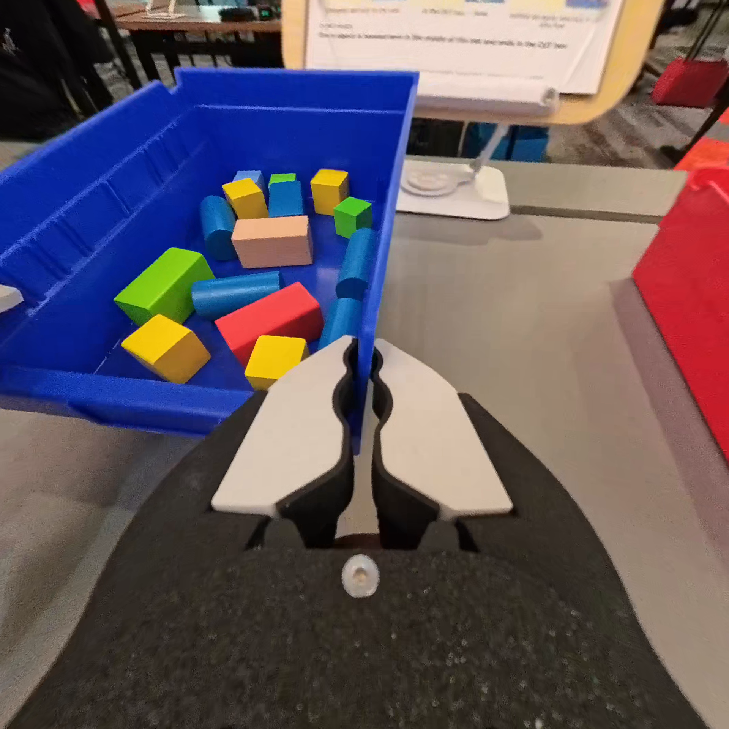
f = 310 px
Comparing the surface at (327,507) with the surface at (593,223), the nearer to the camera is the surface at (327,507).
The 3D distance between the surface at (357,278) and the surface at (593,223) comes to 376 mm.
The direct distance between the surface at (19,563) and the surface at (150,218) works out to 243 mm.
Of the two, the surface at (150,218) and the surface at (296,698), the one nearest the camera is the surface at (296,698).
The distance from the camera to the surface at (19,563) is 178 mm.
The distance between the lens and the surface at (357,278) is 215 mm.
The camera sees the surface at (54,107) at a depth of 863 mm.
